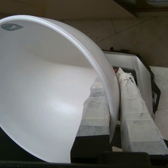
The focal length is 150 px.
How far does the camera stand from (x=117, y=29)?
1149mm

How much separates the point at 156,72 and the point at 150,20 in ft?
1.226

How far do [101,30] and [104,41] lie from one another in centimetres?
9.4

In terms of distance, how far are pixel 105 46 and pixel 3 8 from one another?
0.721 metres

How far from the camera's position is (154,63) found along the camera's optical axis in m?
1.074

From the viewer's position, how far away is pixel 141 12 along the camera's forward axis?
0.931 metres

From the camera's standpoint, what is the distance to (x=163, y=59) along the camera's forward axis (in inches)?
40.76

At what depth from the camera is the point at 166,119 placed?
1.128m

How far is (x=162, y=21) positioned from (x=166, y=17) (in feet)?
0.117

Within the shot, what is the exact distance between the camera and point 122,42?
115.4 cm

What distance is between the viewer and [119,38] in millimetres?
1159

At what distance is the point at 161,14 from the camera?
0.888 metres

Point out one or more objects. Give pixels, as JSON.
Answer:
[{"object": "dish", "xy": [39, 89]}]

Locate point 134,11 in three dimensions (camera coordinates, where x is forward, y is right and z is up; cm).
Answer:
(91.5, 32.0, 45.4)

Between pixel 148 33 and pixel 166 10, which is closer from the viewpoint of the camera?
pixel 166 10

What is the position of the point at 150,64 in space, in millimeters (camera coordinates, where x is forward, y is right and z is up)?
(1088, 502, 151)
